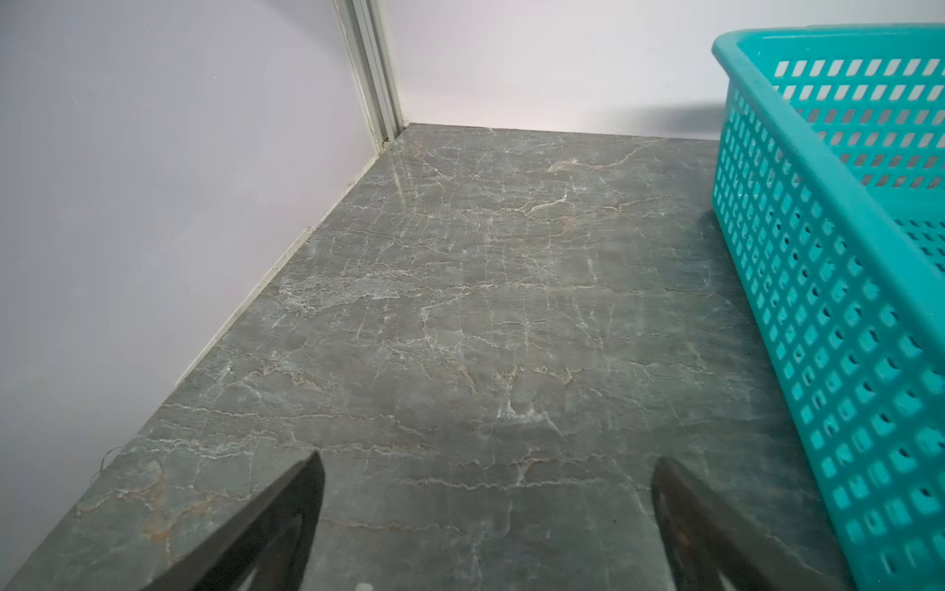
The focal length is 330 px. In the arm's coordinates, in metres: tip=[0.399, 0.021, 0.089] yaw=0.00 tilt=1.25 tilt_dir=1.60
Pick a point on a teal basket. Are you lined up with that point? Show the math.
Teal basket: pixel (828, 195)
Where the gripper would land if lowered vertically: (485, 541)
Gap right in the image ≈ 0.123 m
Gap up in the image ≈ 0.071 m
Image right, in the arm's axes = (cos(yaw), sin(yaw)) = (cos(0.00), sin(0.00)) = (1.000, 0.000)
Image up, in the arm's axes = (-sin(yaw), cos(yaw)) = (0.000, 1.000)
Move = gap right × image right + gap up × image up = 0.123 × (1.000, 0.000) + 0.071 × (0.000, 1.000) = (0.123, 0.071) m
Goal = tip + move = (0.399, 0.021) + (0.123, 0.071) = (0.522, 0.092) m
Length of the move = √(0.123² + 0.071²) = 0.142 m
Lined up (within 0.02 m)? 0.142 ≥ 0.02, so no
